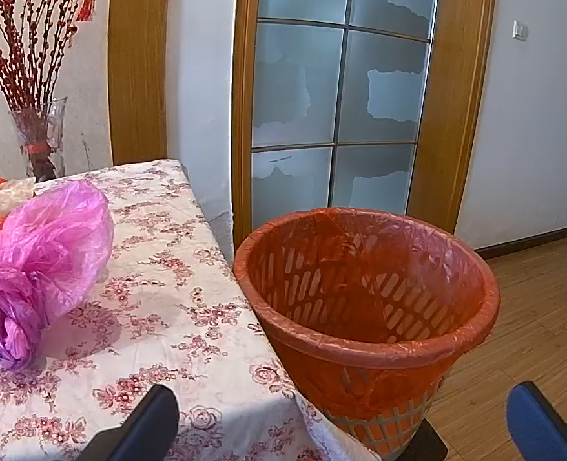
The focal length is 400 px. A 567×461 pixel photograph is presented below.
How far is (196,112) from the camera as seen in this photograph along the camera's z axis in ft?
3.667

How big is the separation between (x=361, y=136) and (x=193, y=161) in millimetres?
840

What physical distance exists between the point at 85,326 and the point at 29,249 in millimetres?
79

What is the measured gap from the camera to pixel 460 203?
5.540 feet

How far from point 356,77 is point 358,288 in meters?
1.275

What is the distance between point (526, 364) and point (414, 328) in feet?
3.495

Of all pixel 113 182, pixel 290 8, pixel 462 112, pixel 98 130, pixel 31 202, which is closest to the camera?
pixel 31 202

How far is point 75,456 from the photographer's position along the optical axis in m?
0.189

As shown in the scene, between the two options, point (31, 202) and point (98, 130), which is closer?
point (31, 202)

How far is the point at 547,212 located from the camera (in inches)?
81.47

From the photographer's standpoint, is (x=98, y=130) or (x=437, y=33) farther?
(x=437, y=33)

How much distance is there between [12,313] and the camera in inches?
9.26

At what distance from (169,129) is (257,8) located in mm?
434

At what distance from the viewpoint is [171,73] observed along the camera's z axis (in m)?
1.041

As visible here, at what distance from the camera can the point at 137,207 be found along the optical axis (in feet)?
1.718

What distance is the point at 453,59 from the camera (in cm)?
150.8

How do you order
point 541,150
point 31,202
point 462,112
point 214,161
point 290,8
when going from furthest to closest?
point 541,150
point 462,112
point 290,8
point 214,161
point 31,202

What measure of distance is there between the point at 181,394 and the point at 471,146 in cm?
165.8

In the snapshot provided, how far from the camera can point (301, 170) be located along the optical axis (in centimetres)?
167.9

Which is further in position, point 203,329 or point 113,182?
point 113,182

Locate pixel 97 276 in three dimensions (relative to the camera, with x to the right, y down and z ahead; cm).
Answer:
(-13.9, 3.0, 27.0)

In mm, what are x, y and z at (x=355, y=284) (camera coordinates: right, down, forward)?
(103, 77, 559)

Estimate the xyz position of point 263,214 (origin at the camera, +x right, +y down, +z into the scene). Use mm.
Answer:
(-85, -70, 1705)
